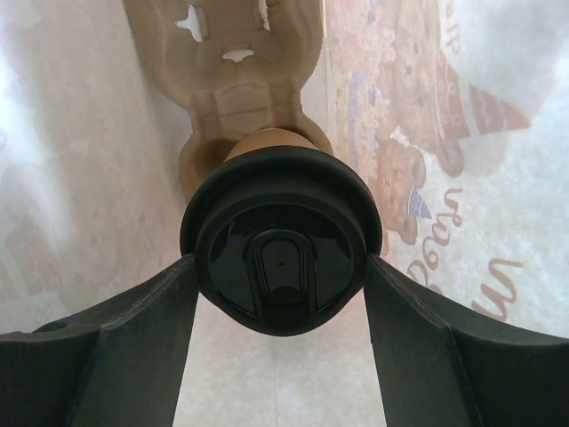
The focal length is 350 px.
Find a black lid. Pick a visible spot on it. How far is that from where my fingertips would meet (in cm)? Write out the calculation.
Where the fingertips would meet: at (281, 262), depth ~ 14.9 cm
Black lid: at (281, 227), depth ~ 13.3 cm
Ahead = object depth - fingertip depth = 13.3 - 14.9 = -1.6 cm
Right of the fingertips ~ 0.0 cm
Down from the fingertips ~ -1.5 cm
Straight-line distance = sqrt(ahead**2 + right**2 + down**2) = sqrt((-1.6)**2 + 0.0**2 + (-1.5)**2) = 2.2 cm
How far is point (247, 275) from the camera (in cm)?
14.3
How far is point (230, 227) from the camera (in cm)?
13.2
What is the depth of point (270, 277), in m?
0.144
